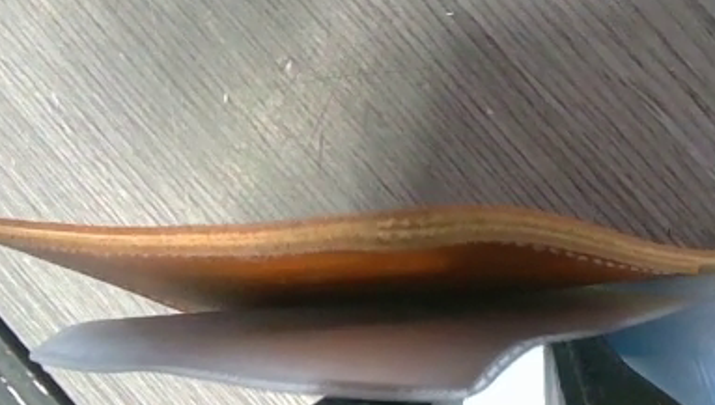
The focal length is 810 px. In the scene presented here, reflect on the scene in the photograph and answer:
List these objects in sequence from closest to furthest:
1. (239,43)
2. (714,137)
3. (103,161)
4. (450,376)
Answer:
(450,376) < (714,137) < (239,43) < (103,161)

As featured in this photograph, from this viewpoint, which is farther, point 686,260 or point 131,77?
point 131,77

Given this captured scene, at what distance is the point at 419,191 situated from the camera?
160 millimetres

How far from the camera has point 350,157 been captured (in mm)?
169

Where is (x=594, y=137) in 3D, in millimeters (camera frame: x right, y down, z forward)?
(39, -11, 130)

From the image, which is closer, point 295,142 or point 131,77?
point 295,142

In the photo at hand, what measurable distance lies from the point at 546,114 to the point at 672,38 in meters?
0.027

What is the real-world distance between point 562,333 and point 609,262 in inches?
0.84

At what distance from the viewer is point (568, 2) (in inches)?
4.85

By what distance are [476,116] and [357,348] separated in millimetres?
58

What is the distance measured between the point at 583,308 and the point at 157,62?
0.125 metres

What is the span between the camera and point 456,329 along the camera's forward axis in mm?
103

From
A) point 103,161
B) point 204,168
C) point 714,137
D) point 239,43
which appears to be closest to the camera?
point 714,137

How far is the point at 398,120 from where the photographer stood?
0.511 ft

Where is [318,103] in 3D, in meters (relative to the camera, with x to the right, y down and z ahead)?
(-0.007, -0.020, 0.168)

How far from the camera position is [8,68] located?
23.7cm

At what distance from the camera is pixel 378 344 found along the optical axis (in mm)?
102

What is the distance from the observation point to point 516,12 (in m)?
0.130

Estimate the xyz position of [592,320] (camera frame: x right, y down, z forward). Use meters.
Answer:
(0.031, 0.015, 0.101)

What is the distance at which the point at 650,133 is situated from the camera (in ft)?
0.403

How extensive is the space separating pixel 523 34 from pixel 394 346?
0.059m

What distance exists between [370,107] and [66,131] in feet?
0.355

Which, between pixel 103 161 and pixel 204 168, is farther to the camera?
pixel 103 161
